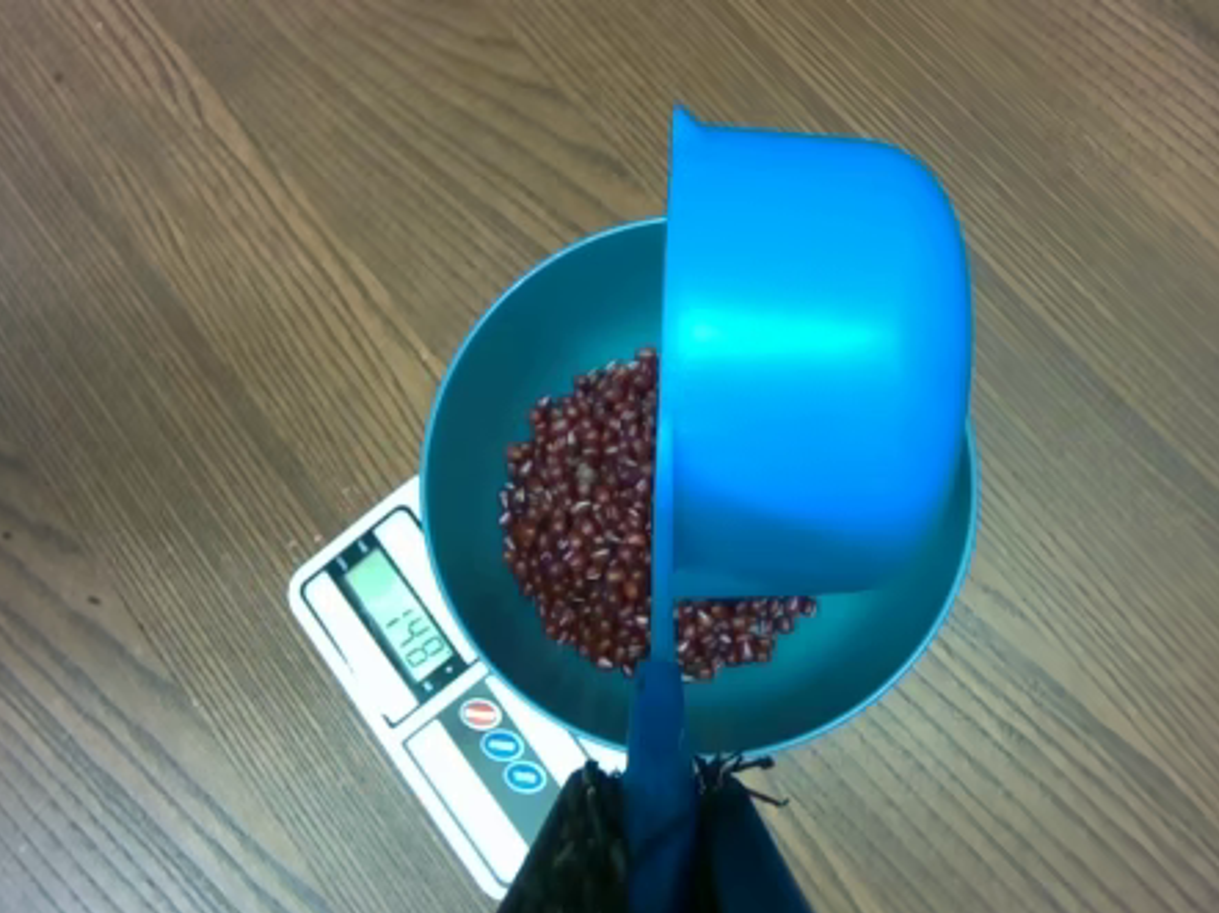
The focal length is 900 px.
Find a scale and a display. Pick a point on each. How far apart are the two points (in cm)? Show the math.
Scale: pixel (484, 757), depth ~ 33.4 cm
Display: pixel (398, 616), depth ~ 34.6 cm
Offset across the image ~ 6.2 cm
Depth offset = 34.6 - 33.4 = 1.2 cm
Total distance = sqrt(offset across the image**2 + depth offset**2) = sqrt(6.2**2 + 1.2**2) = 6.3 cm
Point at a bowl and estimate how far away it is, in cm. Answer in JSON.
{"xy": [569, 321], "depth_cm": 31.1}
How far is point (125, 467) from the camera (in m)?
0.376
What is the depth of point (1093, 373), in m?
0.378
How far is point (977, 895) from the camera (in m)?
0.338
